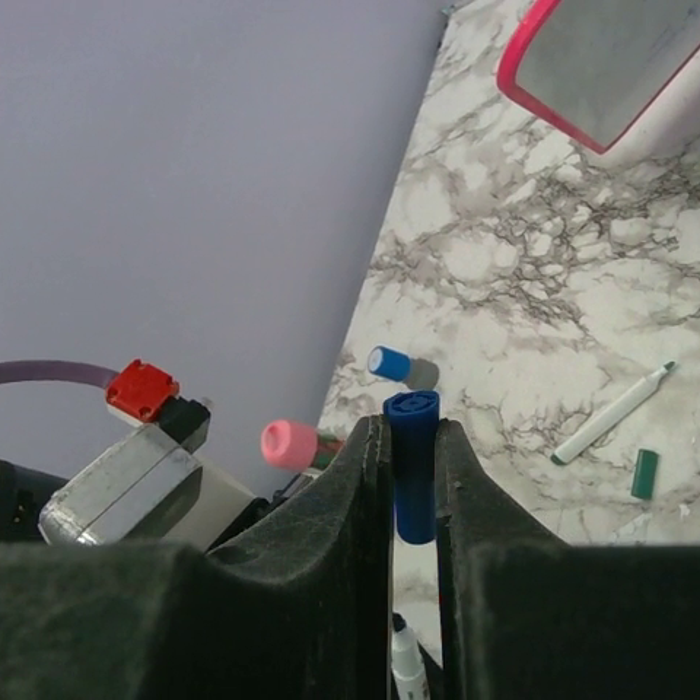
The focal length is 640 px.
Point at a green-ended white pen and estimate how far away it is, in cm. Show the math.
Pixel: (619, 409)
Edge pixels: (553, 459), (675, 364)
Apparent size = sqrt((675 - 553)**2 + (459 - 364)**2) = 155 px
True size ~ 10.8 cm
Depth = focal length * true size / apparent size = 640 * 10.8 / 155 = 44.6 cm
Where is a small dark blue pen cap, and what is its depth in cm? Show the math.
Pixel: (411, 409)
Edge pixels: (410, 393), (420, 543)
Apparent size = sqrt((420 - 410)**2 + (543 - 393)**2) = 150 px
True size ~ 3.6 cm
Depth = focal length * true size / apparent size = 640 * 3.6 / 150 = 15.4 cm
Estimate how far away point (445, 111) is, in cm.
76.0
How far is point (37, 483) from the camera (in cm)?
25.0
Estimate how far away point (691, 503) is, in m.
0.380
